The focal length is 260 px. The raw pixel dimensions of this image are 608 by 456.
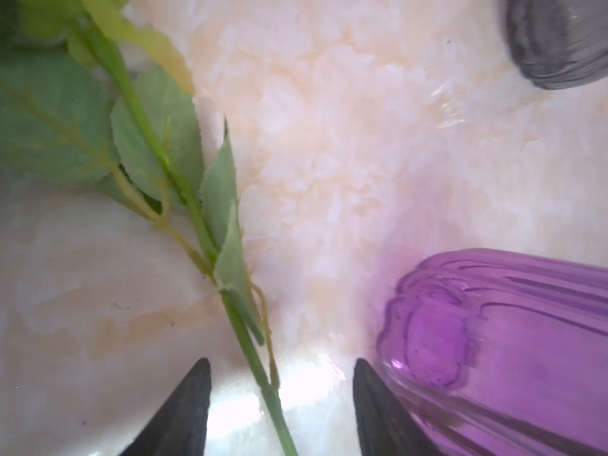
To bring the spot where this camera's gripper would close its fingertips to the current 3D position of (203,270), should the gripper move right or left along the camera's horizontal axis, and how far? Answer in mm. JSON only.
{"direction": "left", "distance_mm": 34}

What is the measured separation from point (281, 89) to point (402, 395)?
14.9cm

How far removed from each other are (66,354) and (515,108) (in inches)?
12.40

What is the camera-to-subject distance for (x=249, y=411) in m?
0.114

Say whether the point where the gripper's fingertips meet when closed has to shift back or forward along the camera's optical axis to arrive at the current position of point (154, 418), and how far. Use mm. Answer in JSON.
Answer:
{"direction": "back", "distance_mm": 30}

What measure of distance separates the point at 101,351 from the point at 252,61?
5.25 inches

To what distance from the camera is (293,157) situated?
0.129 m

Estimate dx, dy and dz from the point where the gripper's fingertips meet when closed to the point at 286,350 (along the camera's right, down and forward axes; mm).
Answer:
(1, 5, 30)

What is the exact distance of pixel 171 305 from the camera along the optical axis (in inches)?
3.97

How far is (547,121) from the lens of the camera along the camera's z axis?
0.239 metres

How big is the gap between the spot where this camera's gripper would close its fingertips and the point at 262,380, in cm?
2.9

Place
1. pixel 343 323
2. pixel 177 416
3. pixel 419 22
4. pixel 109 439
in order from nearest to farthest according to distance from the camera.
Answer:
pixel 177 416
pixel 109 439
pixel 343 323
pixel 419 22

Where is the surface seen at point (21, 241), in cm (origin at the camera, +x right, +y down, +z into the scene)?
(-9.9, 0.4, 8.0)

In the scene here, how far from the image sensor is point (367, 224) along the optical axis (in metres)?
0.149

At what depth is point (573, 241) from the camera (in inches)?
9.89

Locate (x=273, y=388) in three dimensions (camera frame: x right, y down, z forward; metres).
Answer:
(-0.015, 0.071, 0.119)

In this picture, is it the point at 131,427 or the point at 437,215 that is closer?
the point at 131,427

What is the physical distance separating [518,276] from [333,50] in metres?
0.133

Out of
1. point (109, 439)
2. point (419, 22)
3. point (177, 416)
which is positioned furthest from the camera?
point (419, 22)

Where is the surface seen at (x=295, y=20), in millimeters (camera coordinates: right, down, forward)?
(-5, -101, 132)

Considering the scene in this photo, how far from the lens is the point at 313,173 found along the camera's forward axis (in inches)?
5.26

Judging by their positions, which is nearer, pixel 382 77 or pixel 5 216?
pixel 5 216

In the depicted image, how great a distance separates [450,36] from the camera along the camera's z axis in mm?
187

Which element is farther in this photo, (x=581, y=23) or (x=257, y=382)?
(x=581, y=23)

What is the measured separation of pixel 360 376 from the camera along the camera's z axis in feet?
0.286

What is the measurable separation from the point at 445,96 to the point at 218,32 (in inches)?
5.95

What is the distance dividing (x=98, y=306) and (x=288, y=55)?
5.37 inches
